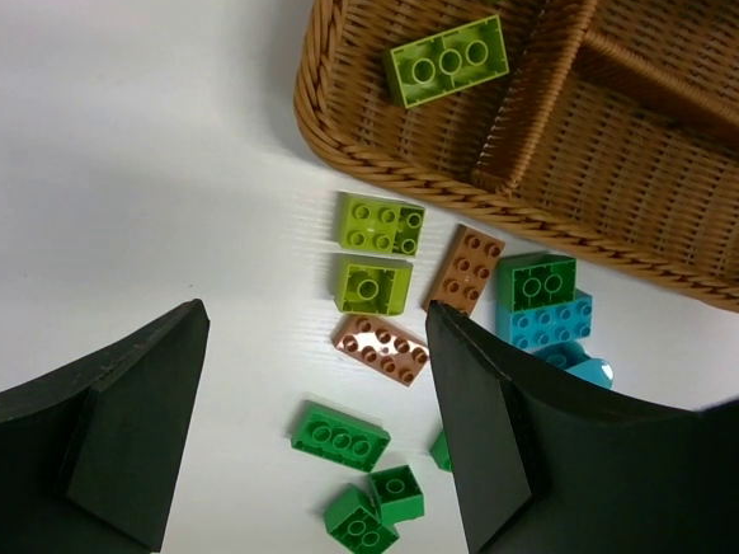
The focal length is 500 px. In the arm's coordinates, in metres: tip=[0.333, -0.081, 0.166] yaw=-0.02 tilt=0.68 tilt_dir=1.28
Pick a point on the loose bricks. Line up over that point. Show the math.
Loose bricks: at (380, 348)
Spot straight below the gripper: (269, 224)
Error right in the image ≈ 0.071 m
Error up in the image ≈ -0.087 m
Image right, in the arm's axes = (cos(yaw), sin(yaw)) = (cos(-0.02), sin(-0.02)) = (1.000, -0.020)
Image up, in the arm's axes = (-sin(yaw), cos(yaw)) = (0.020, 1.000)
Move = error right * image right + error up * image up = 0.071 * (1.000, -0.020) + (-0.087) * (0.020, 1.000) = (0.069, -0.088) m
New position = tip + move = (0.333, -0.081) + (0.069, -0.088) = (0.402, -0.169) m
Distance to move = sqrt(0.069^2 + (-0.088)^2) = 0.112 m
Lined up before the move (within 0.02 m)? 0.112 >= 0.02, so no
